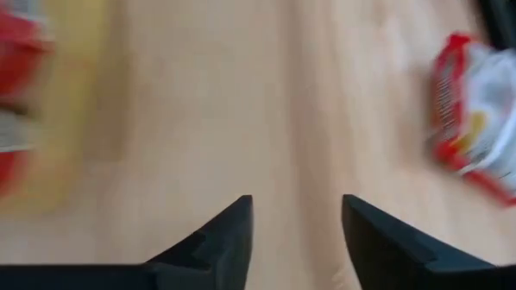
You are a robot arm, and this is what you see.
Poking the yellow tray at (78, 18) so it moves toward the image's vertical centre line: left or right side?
left

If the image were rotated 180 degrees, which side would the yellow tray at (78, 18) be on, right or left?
right

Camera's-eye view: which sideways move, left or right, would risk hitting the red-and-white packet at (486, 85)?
right

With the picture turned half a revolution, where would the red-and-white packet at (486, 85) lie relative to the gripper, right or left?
left

